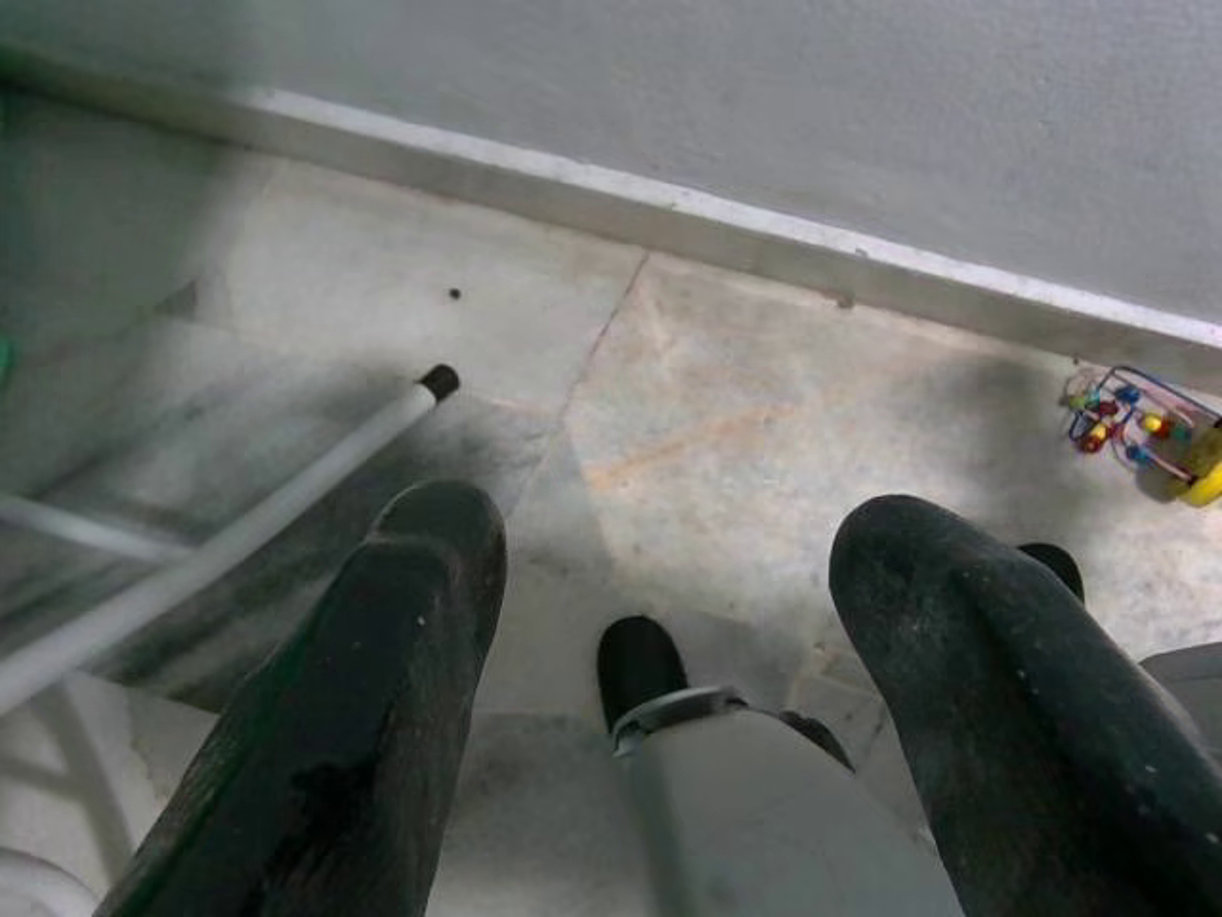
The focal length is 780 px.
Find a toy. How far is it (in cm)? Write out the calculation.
Position in the image: (1159, 430)
Edge pixels: (1131, 467), (1171, 386)
Span in pixels = √((1171 − 1131)² + (467 − 386)²) = 90 px
Actual span ≈ 7.5 cm
Distance = focal length × actual span ÷ span in pixels = 780 × 7.5 ÷ 90 = 65.0 cm
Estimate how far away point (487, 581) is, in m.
0.091
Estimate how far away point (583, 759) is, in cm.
63.8
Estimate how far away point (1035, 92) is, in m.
0.406
